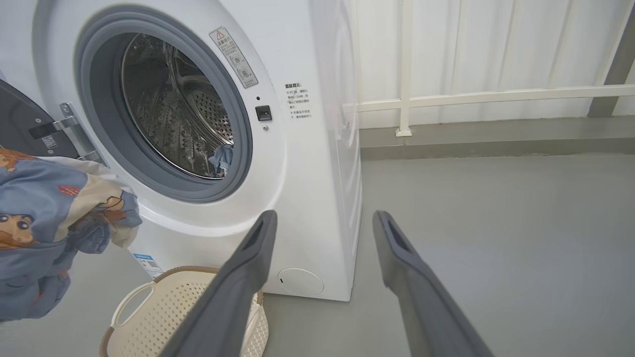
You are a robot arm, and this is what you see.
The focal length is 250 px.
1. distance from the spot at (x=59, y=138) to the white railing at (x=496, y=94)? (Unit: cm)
132 cm
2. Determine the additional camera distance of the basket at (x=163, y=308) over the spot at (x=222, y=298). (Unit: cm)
47 cm
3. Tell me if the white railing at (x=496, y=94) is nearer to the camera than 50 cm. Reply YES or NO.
NO
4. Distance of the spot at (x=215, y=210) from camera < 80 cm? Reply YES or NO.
YES
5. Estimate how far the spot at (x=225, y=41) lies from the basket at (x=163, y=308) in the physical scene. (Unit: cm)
57 cm
